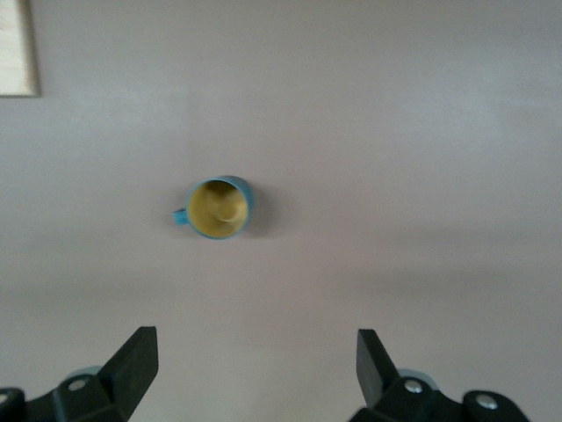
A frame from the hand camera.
For a student exercise: find the displacement, in the gripper frame, from the fingertips to the cup.
A. 9 cm to the right / 3 cm up / 38 cm forward
B. 9 cm to the left / 3 cm down / 38 cm forward
C. 9 cm to the right / 3 cm down / 38 cm forward
D. 9 cm to the left / 3 cm up / 38 cm forward
Answer: D.
